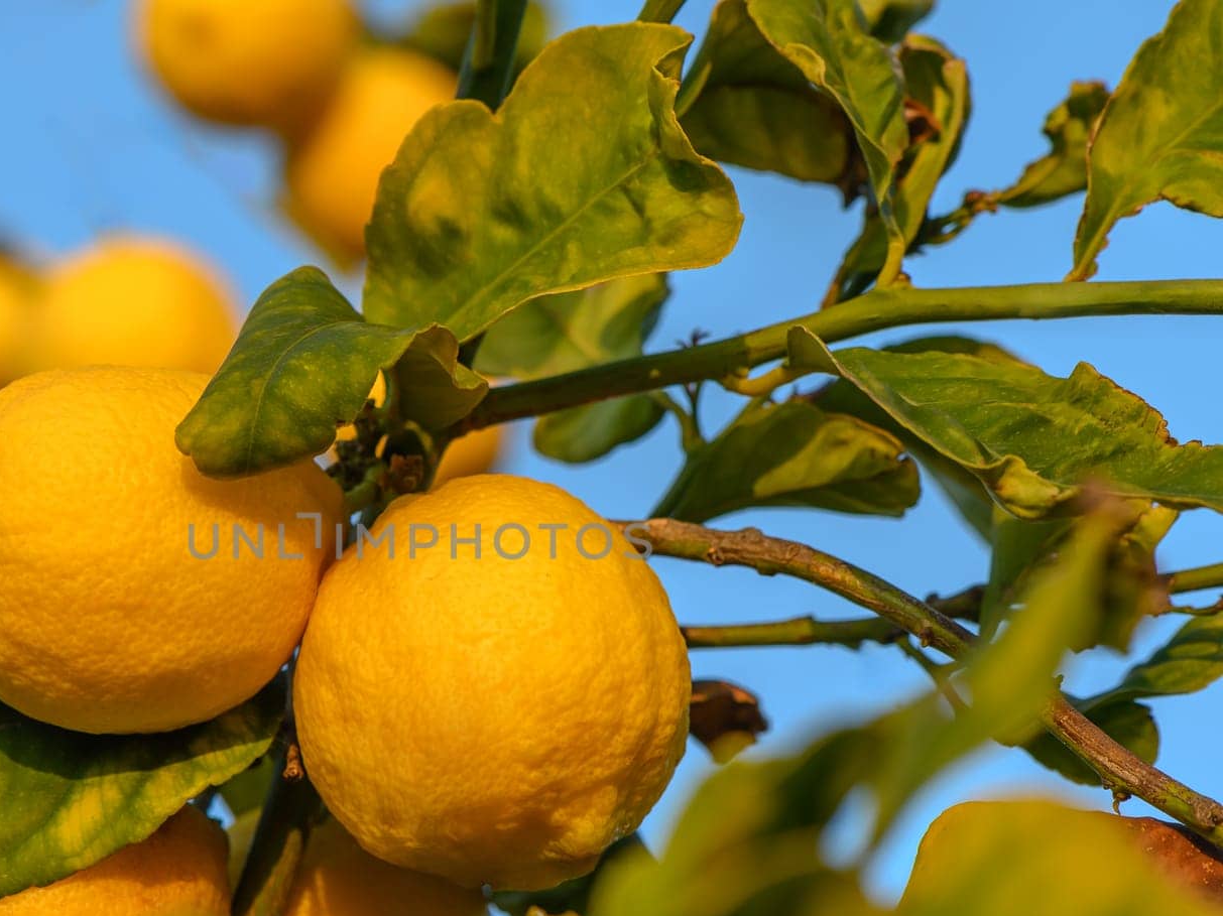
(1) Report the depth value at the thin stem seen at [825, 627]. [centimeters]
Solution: 46.9 centimeters
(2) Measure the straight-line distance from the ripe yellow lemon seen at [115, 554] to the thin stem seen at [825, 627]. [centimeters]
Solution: 16.2 centimeters
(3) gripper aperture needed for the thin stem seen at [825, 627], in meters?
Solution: 0.005 meters
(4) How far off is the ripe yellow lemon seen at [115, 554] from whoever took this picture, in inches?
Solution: 14.9 inches
